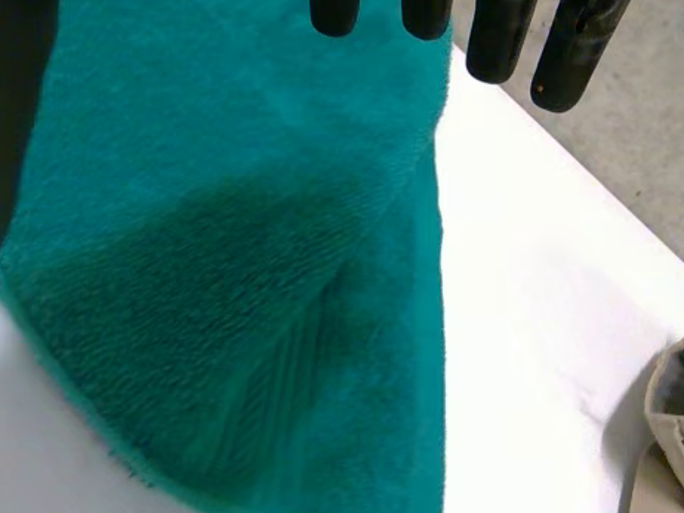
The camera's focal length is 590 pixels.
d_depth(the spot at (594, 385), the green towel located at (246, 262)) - 109 mm
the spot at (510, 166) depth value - 488 mm
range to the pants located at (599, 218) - No pants visible
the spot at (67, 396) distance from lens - 157 mm
